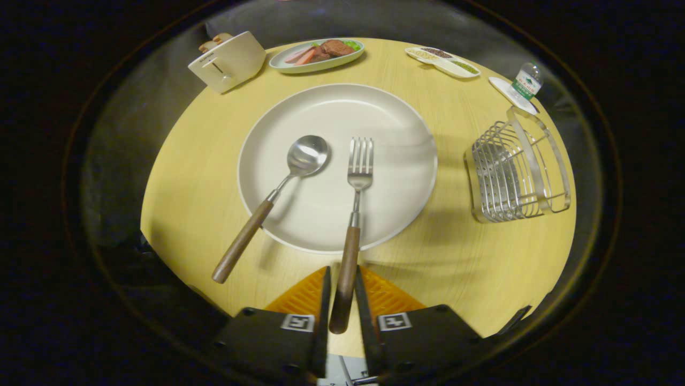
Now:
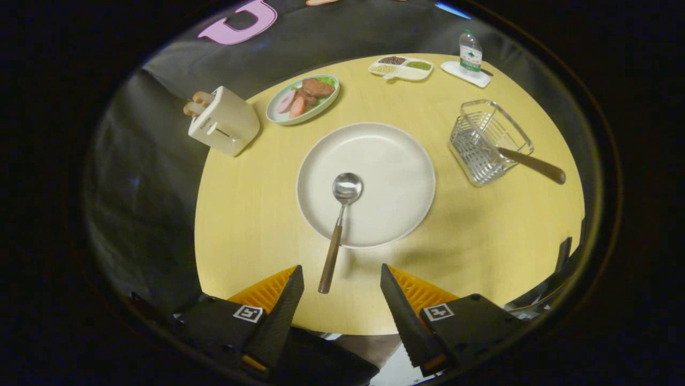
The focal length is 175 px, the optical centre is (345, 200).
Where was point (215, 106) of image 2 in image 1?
[224, 44]
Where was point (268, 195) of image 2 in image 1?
[223, 143]
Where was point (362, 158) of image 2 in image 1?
[345, 126]
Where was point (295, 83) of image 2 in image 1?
[319, 41]
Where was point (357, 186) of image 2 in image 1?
[320, 157]
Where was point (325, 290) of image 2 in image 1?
[221, 279]
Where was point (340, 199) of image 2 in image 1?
[292, 166]
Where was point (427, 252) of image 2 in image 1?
hidden
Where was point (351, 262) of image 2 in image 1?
[274, 255]
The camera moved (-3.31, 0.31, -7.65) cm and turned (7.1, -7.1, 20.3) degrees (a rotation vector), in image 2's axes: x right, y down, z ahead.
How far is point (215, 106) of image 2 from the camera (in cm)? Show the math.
Same point in image 1: (224, 44)
Lens distortion: too large to triangulate
Depth by eye ≈ 25.0 cm
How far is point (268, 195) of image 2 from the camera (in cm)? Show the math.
Same point in image 1: (223, 143)
Lens distortion: too large to triangulate
Depth by eye ≈ 32.2 cm
